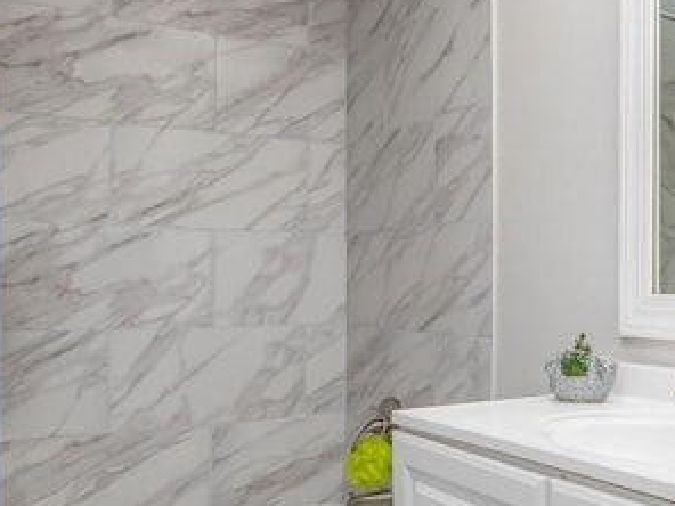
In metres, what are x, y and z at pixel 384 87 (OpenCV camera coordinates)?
(0.16, -0.55, 2.87)

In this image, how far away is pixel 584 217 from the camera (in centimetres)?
194

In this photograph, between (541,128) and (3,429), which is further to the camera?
(3,429)

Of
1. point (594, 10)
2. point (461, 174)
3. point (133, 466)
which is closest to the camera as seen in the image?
point (594, 10)

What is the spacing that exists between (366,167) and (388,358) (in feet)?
2.20

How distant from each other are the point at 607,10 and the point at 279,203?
1459 mm

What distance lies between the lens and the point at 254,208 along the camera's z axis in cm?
301

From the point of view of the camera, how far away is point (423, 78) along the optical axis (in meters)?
2.64

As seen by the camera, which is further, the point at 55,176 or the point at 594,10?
the point at 55,176

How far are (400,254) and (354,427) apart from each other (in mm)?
696

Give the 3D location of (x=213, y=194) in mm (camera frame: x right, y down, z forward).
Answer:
(-399, -190, 2961)

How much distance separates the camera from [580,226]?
195cm

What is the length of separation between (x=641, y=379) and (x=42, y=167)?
1.92m

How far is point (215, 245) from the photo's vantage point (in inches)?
117

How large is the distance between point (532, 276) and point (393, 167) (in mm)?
817

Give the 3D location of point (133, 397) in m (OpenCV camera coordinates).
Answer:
(-0.63, 0.46, 2.85)

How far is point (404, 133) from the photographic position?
8.99 ft

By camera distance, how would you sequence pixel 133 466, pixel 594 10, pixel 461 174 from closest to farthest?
pixel 594 10 → pixel 461 174 → pixel 133 466

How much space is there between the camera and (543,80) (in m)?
2.09

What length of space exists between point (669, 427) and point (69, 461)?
1944 mm

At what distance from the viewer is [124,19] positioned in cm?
288

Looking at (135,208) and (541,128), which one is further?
(135,208)

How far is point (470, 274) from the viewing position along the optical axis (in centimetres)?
236
